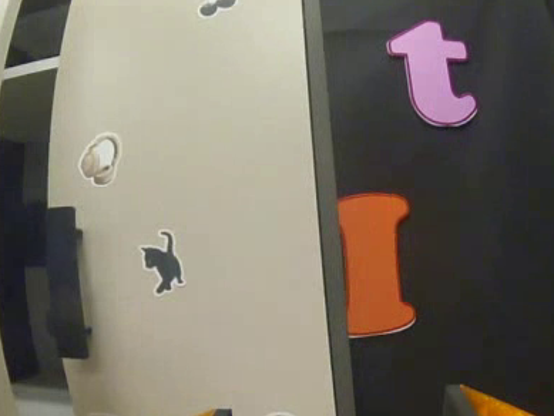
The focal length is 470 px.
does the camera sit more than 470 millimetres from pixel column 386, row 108 Yes
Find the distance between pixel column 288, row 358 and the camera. The estimated depth of pixel column 288, row 358 from the camera is 368 millimetres.
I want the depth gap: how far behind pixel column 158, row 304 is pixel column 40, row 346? The range offset of pixel column 40, row 346 beyond pixel column 158, row 304 is 378 millimetres.
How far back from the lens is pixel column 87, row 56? Measured from the camera, pixel column 87, row 56 is 413 millimetres away.
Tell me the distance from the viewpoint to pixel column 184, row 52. From the lens, pixel column 184, row 52 is about 403 millimetres away.
